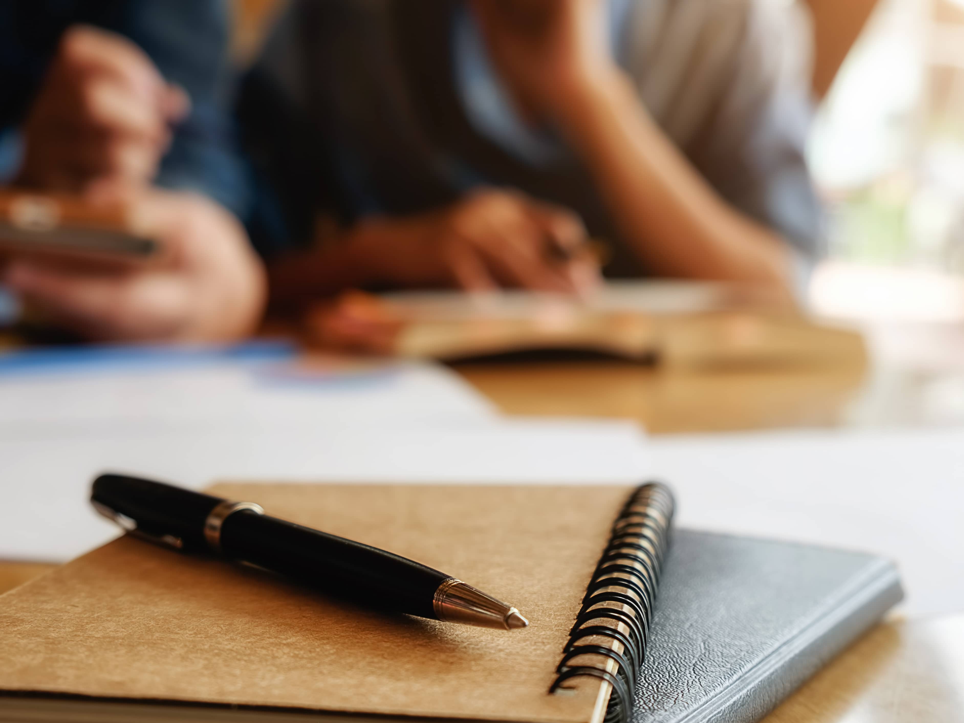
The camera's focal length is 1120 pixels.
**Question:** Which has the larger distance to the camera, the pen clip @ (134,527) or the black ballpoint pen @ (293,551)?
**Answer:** pen clip

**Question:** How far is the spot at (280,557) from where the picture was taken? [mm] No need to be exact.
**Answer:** 305

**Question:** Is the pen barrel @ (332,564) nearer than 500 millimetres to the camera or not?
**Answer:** Yes.

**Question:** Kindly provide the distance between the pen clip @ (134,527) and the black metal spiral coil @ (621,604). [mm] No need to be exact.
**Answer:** 168

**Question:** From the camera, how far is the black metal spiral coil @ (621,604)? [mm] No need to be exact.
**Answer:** 286

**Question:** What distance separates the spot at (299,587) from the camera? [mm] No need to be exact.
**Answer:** 307

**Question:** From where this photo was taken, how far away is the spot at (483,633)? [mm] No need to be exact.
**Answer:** 277

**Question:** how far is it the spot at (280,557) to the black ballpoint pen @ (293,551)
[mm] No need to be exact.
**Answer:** 6

